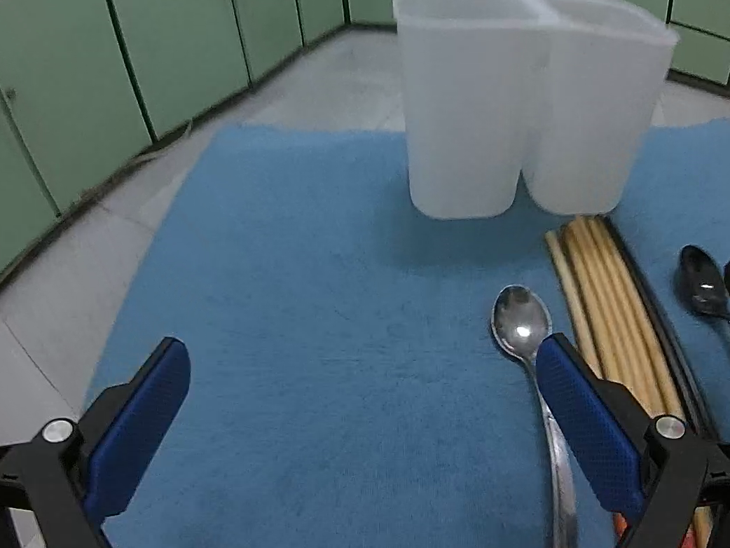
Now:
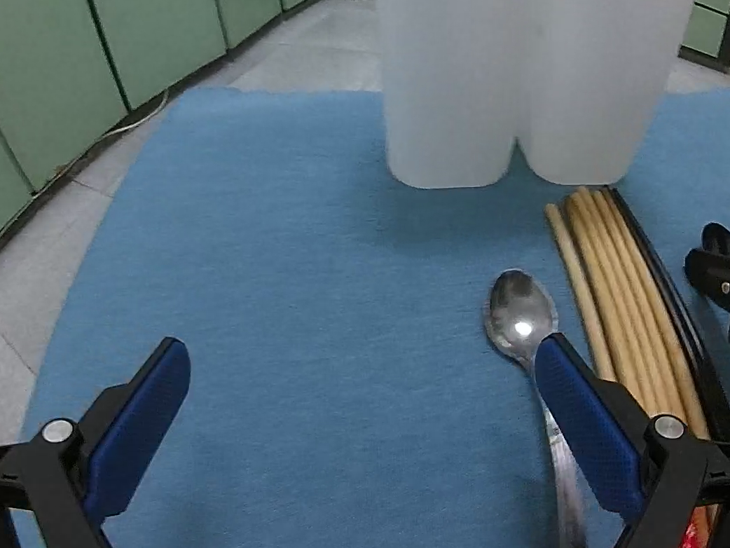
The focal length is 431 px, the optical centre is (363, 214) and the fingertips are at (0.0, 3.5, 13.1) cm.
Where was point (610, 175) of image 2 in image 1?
[602, 206]
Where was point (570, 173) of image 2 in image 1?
[567, 204]
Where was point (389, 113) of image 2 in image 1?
[411, 155]
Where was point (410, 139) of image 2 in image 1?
[429, 177]
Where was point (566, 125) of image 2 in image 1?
[563, 163]
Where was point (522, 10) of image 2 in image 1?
[525, 68]
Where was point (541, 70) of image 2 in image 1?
[541, 117]
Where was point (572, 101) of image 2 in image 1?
[568, 143]
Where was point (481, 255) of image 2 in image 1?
[488, 275]
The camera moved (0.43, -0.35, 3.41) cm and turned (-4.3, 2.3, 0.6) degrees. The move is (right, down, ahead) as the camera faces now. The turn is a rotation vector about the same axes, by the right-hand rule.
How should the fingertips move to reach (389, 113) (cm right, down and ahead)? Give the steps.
Match in image 1: (411, 155)
Lens distortion: small
Without the rotation = (411, 155) rotated by (4.3, -2.3, -0.6) degrees = (393, 122)
Parallax in y = 122 - 113 = 9 px, too small to triangulate
Estimated depth ~ 20.1 cm
Right of the camera = (x - centre x) * depth / focal length = (389 - 363) * 20.1 / 431 = 1.2 cm
Down from the camera = (y - centre y) * depth / focal length = (113 - 214) * 20.1 / 431 = -4.7 cm
From the fingertips = (right, down, depth) - fingertips = (1.2, -4.7, 20.1) - (0.0, 3.5, 13.1) = (1.2, -8.2, 7.0) cm
If I closed now, would that point be between the fingertips? no
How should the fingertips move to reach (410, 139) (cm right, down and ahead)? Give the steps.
Match in image 1: (429, 177)
Lens distortion: small
Without the rotation = (429, 177) rotated by (4.3, -2.3, -0.6) degrees = (411, 144)
Parallax in y = 144 - 139 = 5 px, too small to triangulate
Estimated depth ~ 20.1 cm
Right of the camera = (x - centre x) * depth / focal length = (410 - 363) * 20.1 / 431 = 2.2 cm
Down from the camera = (y - centre y) * depth / focal length = (139 - 214) * 20.1 / 431 = -3.5 cm
From the fingertips = (right, down, depth) - fingertips = (2.2, -3.5, 20.1) - (0.0, 3.5, 13.1) = (2.2, -7.0, 7.0) cm
If I closed now, would that point be between the fingertips? no
